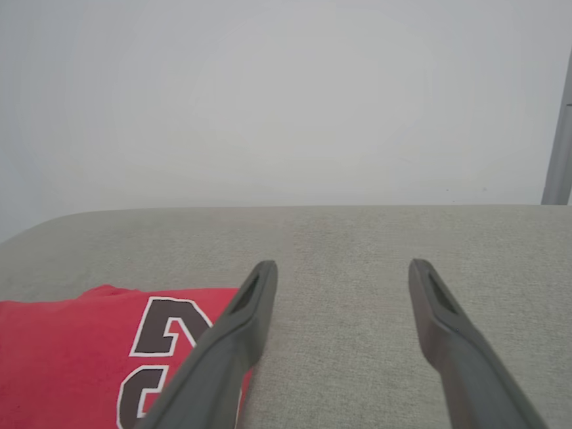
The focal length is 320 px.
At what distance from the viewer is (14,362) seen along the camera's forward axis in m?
0.25

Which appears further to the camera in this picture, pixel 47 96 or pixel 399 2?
pixel 47 96

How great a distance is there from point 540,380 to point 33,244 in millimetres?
685

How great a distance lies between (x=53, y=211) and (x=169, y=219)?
580 mm

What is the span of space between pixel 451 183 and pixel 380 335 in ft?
1.41

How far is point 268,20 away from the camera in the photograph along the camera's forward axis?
55.3 centimetres

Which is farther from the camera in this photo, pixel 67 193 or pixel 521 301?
pixel 67 193

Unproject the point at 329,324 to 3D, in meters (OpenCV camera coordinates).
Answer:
(0.037, 0.093, 0.272)

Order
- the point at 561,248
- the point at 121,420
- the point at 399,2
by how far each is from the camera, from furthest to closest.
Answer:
the point at 399,2 → the point at 561,248 → the point at 121,420

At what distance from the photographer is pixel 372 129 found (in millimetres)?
580

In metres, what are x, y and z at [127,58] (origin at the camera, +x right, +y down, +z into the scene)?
(-0.303, -0.302, 0.669)

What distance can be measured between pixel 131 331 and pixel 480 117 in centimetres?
56.9

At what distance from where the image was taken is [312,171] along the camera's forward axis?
0.65 meters

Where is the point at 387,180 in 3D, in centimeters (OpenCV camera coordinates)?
(19.8, -6.7, 61.3)

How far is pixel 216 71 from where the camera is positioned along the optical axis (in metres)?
0.62

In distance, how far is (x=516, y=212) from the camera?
371 millimetres

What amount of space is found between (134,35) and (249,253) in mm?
517

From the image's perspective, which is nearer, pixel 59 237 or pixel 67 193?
pixel 59 237

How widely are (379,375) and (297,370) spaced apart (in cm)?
6.1

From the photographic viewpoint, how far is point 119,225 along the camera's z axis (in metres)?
0.55

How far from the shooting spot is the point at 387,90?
54.1cm

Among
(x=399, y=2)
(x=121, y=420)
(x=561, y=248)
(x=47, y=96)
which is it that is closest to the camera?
(x=121, y=420)

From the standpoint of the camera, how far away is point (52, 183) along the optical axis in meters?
0.89
